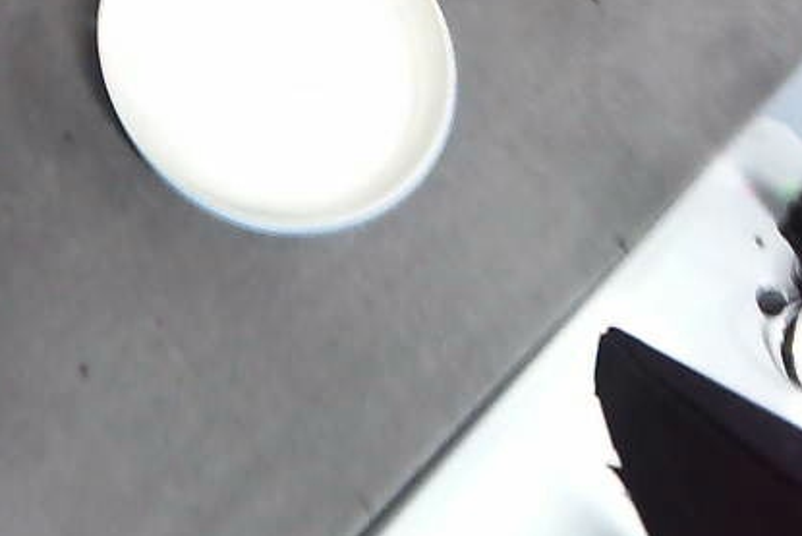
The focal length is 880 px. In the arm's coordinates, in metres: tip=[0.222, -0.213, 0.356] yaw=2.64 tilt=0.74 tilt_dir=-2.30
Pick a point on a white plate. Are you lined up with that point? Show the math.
White plate: at (277, 53)
Going straight down, the gripper lands at: (144, 445)
Error right in the image ≈ 0.066 m
Error up in the image ≈ 0.213 m
Image right, in the arm's axes = (cos(yaw), sin(yaw)) = (cos(2.64), sin(2.64)) = (-0.877, 0.481)
Image up, in the arm's axes = (-sin(yaw), cos(yaw)) = (-0.481, -0.877)
Move = error right × image right + error up × image up = 0.066 × (-0.877, 0.481) + 0.213 × (-0.481, -0.877) = (-0.160, -0.155) m
New position = tip + move = (0.222, -0.213) + (-0.160, -0.155) = (0.062, -0.368) m
Length of the move = √((-0.160)² + (-0.155)²) = 0.223 m
Lined up (within 0.02 m)? 0.223 ≥ 0.02, so no
